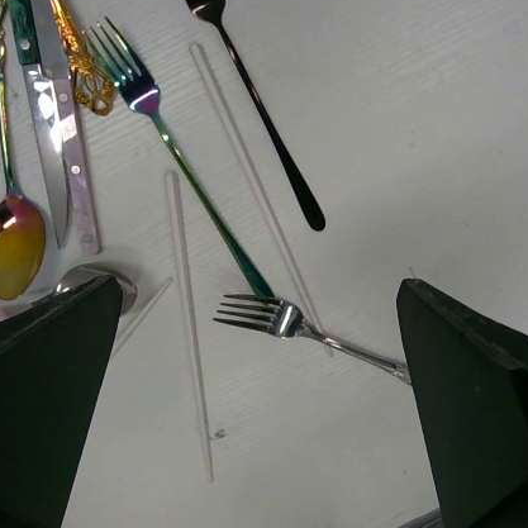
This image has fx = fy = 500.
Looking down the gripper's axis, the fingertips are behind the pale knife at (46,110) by eighteen centimetres.
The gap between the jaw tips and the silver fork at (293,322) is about twenty-one centimetres.
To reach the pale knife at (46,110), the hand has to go left.
